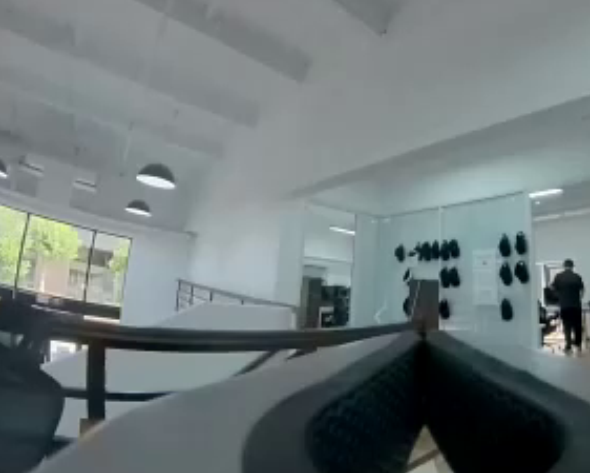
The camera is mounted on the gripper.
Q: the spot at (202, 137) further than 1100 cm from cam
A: No
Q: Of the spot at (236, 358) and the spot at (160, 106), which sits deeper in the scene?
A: The spot at (160, 106)
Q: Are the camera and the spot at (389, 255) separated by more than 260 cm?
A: Yes
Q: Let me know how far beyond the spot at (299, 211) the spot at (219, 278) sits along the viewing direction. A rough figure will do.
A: 133 cm
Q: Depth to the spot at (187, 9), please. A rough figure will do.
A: 294 cm
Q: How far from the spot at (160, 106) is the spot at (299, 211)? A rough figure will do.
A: 275 cm
